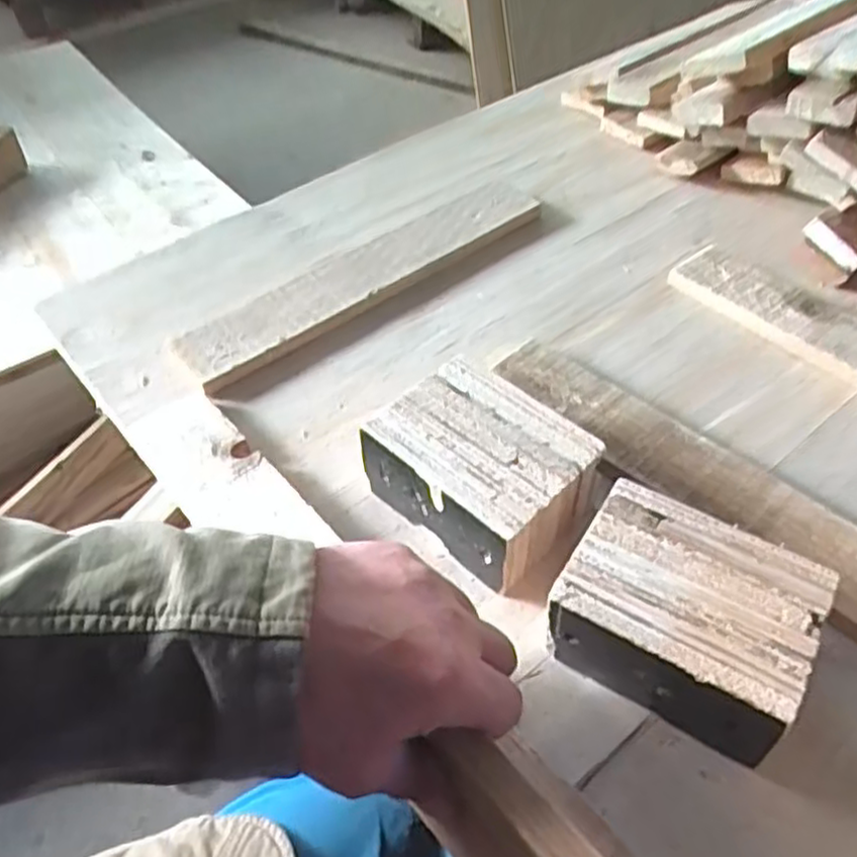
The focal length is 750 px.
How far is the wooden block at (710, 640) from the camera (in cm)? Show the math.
Opposite edges: (569, 557), (809, 678)
True span ≈ 14.3 cm
Span in the image = √((809 - 569)² + (678 - 557)²) = 269 px
Depth = focal length × true span / span in the image = 750 × 14.3 / 269 = 39.9 cm
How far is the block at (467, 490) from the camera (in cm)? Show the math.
Opposite edges: (403, 394), (555, 546)
True span ≈ 13.5 cm
Span in the image = √((555 - 403)² + (546 - 394)²) = 215 px
Depth = focal length × true span / span in the image = 750 × 13.5 / 215 = 47.1 cm
